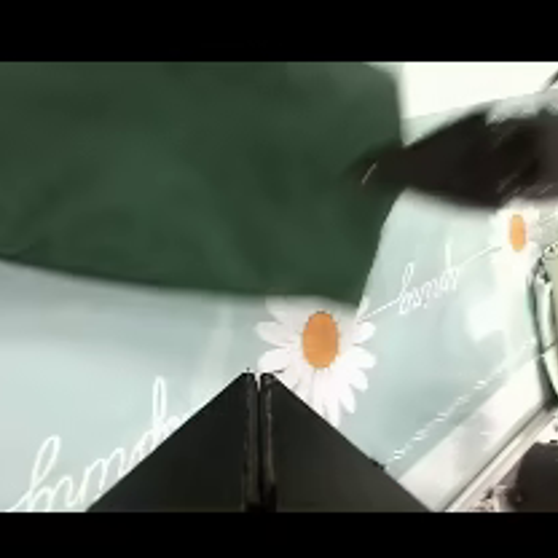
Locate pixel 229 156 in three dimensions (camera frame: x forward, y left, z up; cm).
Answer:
(37.8, 2.9, 7.1)

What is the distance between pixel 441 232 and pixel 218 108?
23.6 cm

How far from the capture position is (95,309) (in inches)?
12.34

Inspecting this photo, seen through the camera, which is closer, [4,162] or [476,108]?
[4,162]

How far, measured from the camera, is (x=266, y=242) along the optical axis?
0.396 m

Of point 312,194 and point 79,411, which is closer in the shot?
point 79,411

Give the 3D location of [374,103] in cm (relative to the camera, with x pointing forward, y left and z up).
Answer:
(47.5, -6.9, 12.8)

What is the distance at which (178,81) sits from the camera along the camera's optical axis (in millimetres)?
354

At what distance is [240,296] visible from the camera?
378 mm

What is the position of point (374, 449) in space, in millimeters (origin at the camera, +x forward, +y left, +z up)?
(459, -68, -122)

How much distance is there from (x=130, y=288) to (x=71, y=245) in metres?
0.038

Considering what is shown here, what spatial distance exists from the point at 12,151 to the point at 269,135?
163mm

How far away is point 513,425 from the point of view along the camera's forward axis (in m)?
0.608

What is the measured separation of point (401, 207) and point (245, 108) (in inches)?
6.34

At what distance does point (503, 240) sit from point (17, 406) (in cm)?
46.3

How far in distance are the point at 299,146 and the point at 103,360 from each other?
19.1 cm

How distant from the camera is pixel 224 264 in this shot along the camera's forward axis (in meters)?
0.372

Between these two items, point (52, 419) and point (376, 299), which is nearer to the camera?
point (52, 419)

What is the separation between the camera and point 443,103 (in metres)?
0.541

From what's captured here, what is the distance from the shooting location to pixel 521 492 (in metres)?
0.565

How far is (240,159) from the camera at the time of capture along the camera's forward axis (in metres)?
0.384
